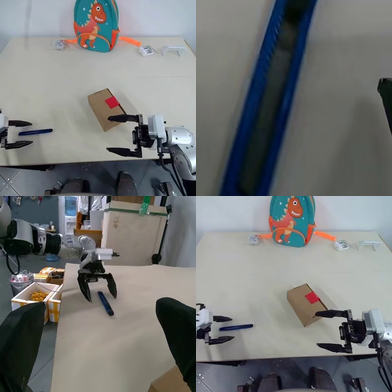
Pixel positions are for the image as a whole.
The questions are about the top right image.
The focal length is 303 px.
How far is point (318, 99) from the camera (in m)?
0.107
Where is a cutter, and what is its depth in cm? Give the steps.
Pixel: (275, 82)
Edges: (250, 80), (294, 91)
Size in pixels = √((294 - 250)² + (91 - 80)²) = 45 px
Real size ≈ 1.5 cm
Depth = focal length × real size / size in pixels = 303 × 1.5 / 45 = 10.1 cm
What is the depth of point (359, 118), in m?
0.104
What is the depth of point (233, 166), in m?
0.093
